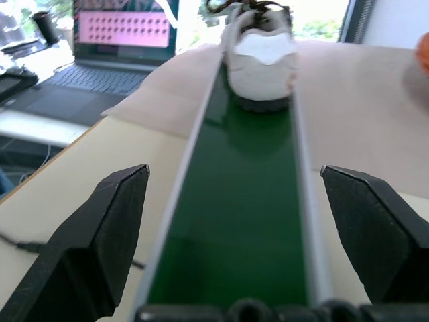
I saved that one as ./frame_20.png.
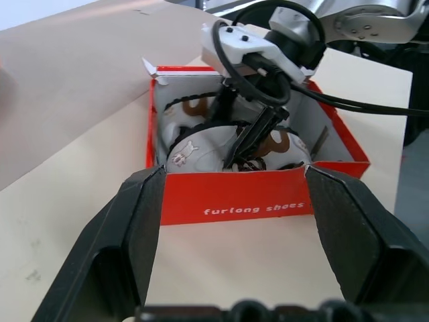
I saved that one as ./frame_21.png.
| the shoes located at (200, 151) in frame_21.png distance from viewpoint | 265 mm |
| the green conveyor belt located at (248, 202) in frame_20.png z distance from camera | 156 mm |
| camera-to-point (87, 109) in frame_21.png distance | 381 mm |
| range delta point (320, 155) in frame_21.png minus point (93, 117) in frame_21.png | -72 mm |
